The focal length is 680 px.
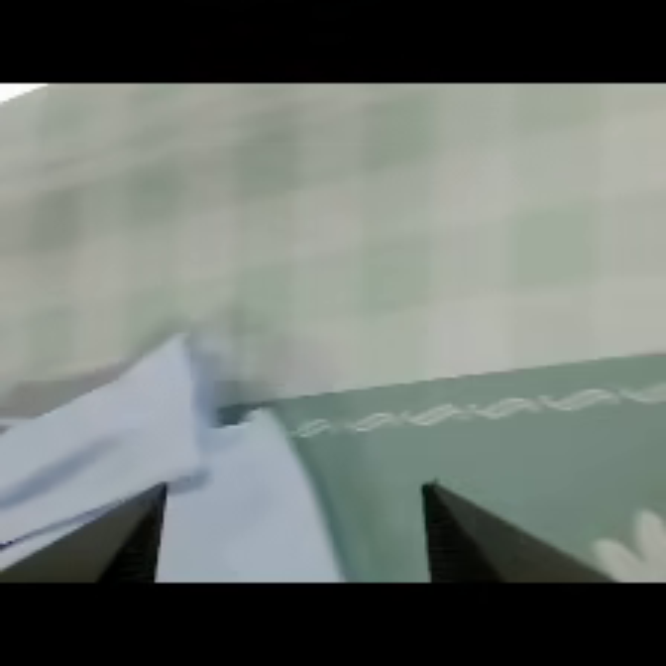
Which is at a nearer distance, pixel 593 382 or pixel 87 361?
pixel 593 382

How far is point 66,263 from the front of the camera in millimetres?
487

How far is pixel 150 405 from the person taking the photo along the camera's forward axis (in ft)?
1.464

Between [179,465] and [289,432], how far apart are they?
0.078 m

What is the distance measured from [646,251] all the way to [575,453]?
106 mm

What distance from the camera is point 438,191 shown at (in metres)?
0.381

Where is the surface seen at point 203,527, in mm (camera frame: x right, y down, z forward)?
(-54, 99, 429)

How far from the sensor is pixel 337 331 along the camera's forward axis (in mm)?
402

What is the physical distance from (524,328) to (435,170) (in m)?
0.102

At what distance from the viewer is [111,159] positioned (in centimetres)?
47.5

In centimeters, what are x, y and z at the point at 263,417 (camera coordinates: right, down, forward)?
(-1.6, 2.9, 41.6)

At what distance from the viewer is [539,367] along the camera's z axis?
355 mm

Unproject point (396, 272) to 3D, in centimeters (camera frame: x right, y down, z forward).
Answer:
(6.2, -5.6, 38.9)

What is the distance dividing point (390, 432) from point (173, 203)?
0.210 meters

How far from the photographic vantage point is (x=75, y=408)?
1.502ft

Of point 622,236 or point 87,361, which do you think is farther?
point 87,361

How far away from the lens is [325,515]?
0.397m

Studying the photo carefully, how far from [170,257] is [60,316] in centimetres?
9.9

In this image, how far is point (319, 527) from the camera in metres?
0.397

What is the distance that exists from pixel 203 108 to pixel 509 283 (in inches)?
9.06
